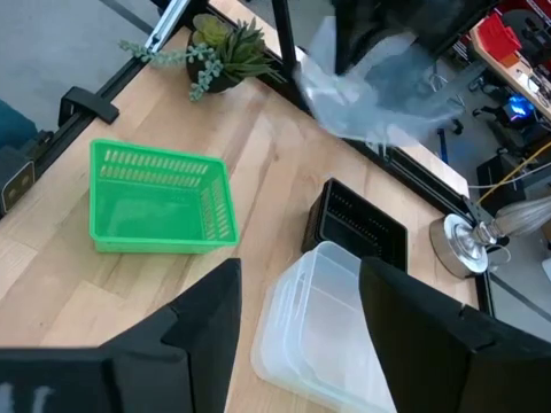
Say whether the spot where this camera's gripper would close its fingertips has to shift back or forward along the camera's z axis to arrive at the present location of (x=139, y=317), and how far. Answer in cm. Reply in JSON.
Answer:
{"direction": "forward", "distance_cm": 25.3}

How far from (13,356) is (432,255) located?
74.3 cm

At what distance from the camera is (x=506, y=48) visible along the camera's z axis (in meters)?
2.28

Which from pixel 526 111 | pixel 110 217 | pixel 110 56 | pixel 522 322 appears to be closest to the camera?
pixel 110 217

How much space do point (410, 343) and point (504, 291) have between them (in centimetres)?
306.5

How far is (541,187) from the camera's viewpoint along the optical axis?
3.25m

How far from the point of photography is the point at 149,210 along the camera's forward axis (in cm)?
42.6

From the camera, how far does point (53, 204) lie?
369 millimetres

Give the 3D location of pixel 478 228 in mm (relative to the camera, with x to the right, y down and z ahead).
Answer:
(379, 42, 703)

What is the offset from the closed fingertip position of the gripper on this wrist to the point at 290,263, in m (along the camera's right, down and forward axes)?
(0.013, 0.057, 0.394)

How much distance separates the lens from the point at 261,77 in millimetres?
670

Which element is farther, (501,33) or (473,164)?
(473,164)

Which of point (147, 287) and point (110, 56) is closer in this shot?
point (147, 287)

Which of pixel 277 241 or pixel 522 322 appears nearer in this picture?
pixel 277 241

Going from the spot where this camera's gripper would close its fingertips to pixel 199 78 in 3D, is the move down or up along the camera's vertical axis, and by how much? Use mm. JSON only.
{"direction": "up", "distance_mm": 201}

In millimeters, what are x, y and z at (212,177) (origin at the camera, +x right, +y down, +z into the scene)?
(-77, -36, 451)

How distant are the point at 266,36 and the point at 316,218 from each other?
0.44 m

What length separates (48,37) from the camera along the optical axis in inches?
57.05

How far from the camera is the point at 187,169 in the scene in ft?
1.44

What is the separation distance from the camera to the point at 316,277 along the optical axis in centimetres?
47.1

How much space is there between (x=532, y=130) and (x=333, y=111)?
439.0cm

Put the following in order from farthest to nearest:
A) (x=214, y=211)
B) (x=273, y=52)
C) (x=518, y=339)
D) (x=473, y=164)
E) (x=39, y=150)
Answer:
(x=473, y=164)
(x=273, y=52)
(x=214, y=211)
(x=39, y=150)
(x=518, y=339)

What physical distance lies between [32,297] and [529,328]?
3085mm

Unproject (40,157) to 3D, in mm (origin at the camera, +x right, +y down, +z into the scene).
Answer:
(-250, -52, 384)

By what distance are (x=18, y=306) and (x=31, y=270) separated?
0.113 ft

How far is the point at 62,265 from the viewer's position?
0.35m

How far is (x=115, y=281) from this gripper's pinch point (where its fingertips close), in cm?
31.3
